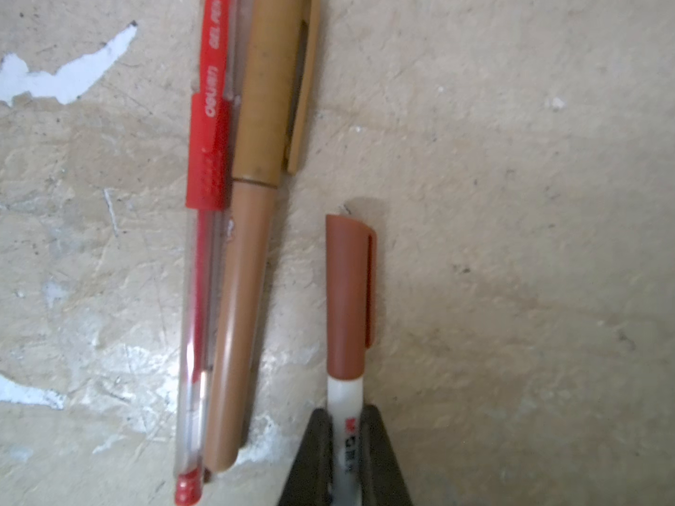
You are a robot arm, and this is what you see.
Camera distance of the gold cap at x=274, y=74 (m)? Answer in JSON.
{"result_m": 0.081}

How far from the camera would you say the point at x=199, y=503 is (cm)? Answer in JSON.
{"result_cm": 10.5}

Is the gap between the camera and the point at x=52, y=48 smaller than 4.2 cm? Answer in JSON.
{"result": false}

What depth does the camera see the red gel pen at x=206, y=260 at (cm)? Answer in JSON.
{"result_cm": 9.6}

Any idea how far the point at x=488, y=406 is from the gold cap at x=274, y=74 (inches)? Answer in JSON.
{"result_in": 4.2}

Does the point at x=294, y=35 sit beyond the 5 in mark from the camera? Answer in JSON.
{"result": false}

